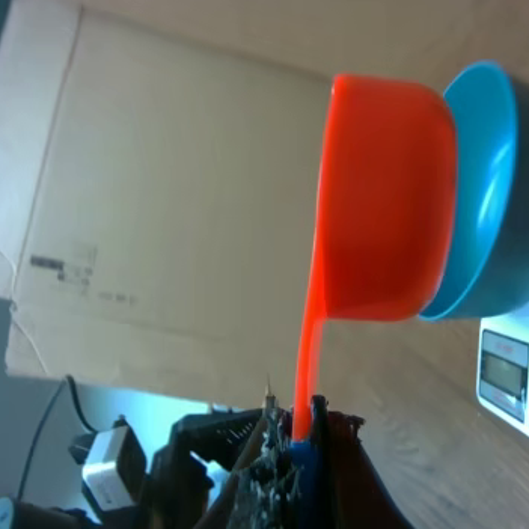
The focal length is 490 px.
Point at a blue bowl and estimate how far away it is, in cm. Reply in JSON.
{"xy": [525, 145], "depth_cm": 24.2}
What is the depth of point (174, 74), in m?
0.998
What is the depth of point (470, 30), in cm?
60.9
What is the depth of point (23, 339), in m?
1.098
